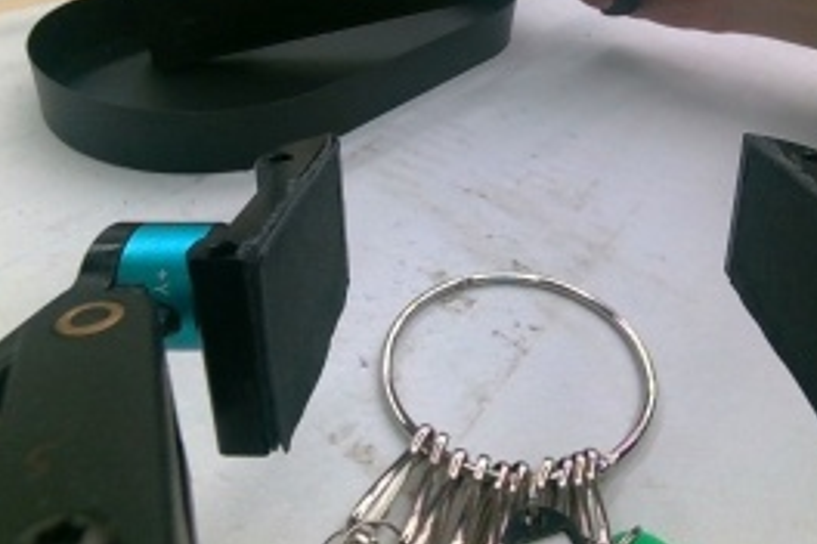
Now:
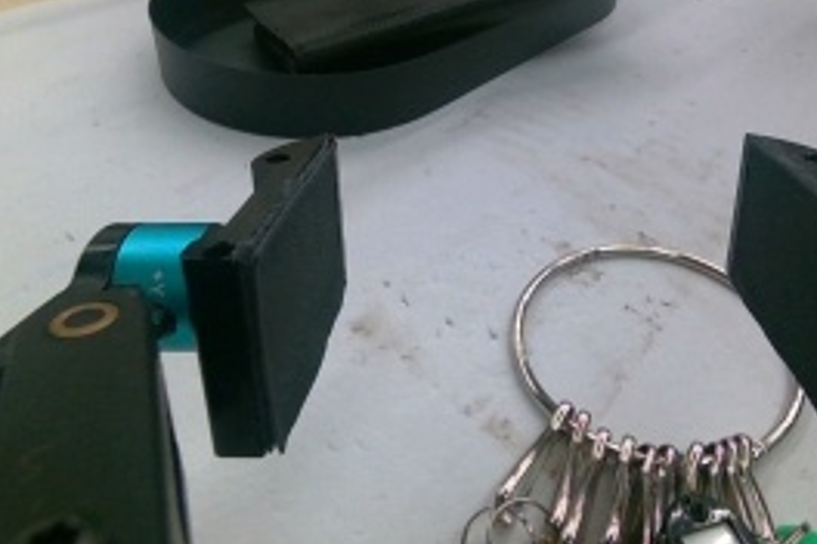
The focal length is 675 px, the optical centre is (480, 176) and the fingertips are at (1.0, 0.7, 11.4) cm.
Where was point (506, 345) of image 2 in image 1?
[375, 373]
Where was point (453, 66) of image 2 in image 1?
[347, 99]
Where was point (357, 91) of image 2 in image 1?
[249, 125]
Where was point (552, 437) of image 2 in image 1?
[411, 459]
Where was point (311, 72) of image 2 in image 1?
[201, 108]
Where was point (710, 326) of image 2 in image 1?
[573, 347]
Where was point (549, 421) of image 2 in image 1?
[408, 445]
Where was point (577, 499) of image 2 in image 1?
[427, 517]
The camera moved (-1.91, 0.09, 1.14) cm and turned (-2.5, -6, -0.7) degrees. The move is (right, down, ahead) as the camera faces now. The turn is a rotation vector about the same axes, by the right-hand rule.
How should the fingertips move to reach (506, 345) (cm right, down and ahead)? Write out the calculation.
In image 1: (375, 373)
Lens distortion: small
Corrected for the turn = (375, 373) rotated by (2.5, 6, 0.7) degrees = (445, 339)
Parallax in x = 445 - 506 = -61 px
Pixels from centre = 445 - 480 = -35 px
Depth = (focal length * move right - pixels from centre * move ahead) / parallax = (675 * (-1.91) - (-35) * 1.14) / (-61) = (-1289.25 - (-39.9)) / (-61) = -1249.35 / (-61) = 20.5 cm
Right of the camera = (x - centre x) * depth / focal length = (506 - 480) * 20.5 / 675 = 0.8 cm
Down from the camera = (y - centre y) * depth / focal length = (345 - 176) * 20.5 / 675 = 5.1 cm
Offset = (right, down, depth) - fingertips = (0.8, 5.1, 20.5) - (1.0, 0.7, 11.4) = (-0.2, 4.4, 9.1) cm
Would the fingertips close on that exact spot? no
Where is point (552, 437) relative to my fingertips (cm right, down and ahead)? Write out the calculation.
In image 1: (411, 459)
Lens distortion: small
Corrected for the turn = (411, 459) rotated by (2.5, 6, 0.7) degrees = (479, 423)
Parallax in x = 479 - 552 = -73 px
Pixels from centre = 479 - 480 = -1 px
Depth = (focal length * move right - pixels from centre * move ahead) / parallax = (675 * (-1.91) - (-1) * 1.14) / (-73) = (-1289.25 - (-1.14)) / (-73) = -1288.11 / (-73) = 17.6 cm
Right of the camera = (x - centre x) * depth / focal length = (552 - 480) * 17.6 / 675 = 1.9 cm
Down from the camera = (y - centre y) * depth / focal length = (437 - 176) * 17.6 / 675 = 6.8 cm
Offset = (right, down, depth) - fingertips = (1.9, 6.8, 17.6) - (1.0, 0.7, 11.4) = (0.9, 6.1, 6.2) cm
Would the fingertips close on that exact spot? no
